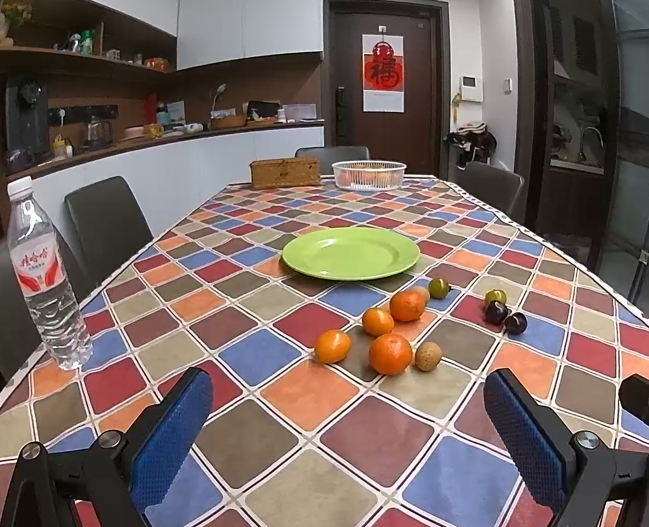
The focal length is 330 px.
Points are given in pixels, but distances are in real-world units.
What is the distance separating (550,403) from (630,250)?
1406mm

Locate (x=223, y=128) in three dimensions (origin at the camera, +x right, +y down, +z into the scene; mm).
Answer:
(-722, -947, 2111)

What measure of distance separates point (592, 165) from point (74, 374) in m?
3.52

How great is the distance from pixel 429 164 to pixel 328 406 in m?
2.67

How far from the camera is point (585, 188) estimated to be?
1.86 metres

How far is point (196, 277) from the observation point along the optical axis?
509 mm

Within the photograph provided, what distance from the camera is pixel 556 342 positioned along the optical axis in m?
0.30

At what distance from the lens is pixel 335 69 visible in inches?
90.33

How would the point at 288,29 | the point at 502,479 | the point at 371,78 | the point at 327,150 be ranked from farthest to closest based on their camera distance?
the point at 371,78
the point at 288,29
the point at 327,150
the point at 502,479

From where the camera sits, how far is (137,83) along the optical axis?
5.880 ft

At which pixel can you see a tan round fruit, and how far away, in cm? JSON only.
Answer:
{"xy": [427, 356], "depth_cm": 28.5}

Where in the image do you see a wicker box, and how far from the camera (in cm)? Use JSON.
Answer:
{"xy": [285, 172], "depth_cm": 115.2}

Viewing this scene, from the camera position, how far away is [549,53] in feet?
4.69

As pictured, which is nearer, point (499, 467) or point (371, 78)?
point (499, 467)

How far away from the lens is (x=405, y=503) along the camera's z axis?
0.17 metres

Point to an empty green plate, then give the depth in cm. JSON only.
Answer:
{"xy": [351, 253], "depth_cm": 55.5}

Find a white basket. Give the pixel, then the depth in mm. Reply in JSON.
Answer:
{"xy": [368, 174], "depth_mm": 1033}

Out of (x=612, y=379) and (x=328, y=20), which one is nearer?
(x=612, y=379)

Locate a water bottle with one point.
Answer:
(43,276)

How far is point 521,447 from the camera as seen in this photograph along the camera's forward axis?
7.1 cm

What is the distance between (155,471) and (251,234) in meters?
0.65

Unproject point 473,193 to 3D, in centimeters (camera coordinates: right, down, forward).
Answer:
(48.0, -23.2, 97.9)
